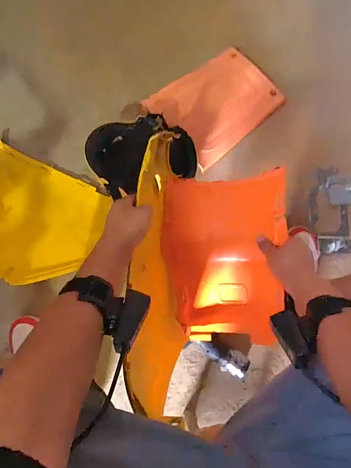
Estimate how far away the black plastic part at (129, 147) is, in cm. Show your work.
Opposite edges: (90, 167), (191, 138)
True span ≈ 25.8 cm
Apparent span = √((191 - 90)² + (167 - 138)²) = 105 px
Focal length ≈ 330 px
Depth = focal length × true span / apparent span = 330 × 25.8 / 105 = 81.1 cm
